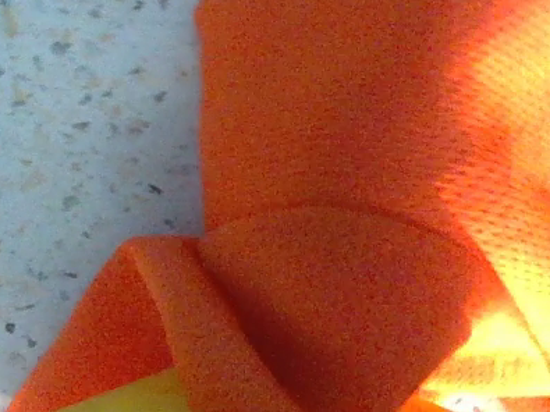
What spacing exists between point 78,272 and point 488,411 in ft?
0.319

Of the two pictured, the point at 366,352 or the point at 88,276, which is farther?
the point at 88,276

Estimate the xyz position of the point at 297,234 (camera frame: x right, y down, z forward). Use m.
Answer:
(0.003, 0.004, 0.085)

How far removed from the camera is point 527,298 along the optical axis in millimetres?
91

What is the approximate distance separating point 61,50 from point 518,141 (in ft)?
0.285

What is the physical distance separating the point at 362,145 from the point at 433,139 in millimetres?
11

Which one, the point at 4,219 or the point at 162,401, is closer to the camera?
the point at 162,401

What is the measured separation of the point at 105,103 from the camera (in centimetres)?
10.8

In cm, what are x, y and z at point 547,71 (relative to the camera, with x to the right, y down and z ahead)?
(4.7, -2.3, 9.5)

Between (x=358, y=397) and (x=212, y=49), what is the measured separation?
69mm

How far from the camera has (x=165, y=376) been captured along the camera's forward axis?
0.081m

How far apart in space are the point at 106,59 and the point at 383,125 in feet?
0.188

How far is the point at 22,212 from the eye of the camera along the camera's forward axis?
0.351 feet

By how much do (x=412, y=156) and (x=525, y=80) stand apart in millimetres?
25

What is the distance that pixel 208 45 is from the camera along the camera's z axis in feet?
0.351

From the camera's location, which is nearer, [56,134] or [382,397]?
[382,397]

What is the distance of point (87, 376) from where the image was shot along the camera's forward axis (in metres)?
0.097

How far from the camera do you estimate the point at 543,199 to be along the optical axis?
93 mm

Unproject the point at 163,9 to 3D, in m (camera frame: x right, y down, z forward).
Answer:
(-0.023, -0.040, 0.108)

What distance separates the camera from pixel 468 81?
90mm

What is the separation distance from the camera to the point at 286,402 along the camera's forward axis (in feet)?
0.218
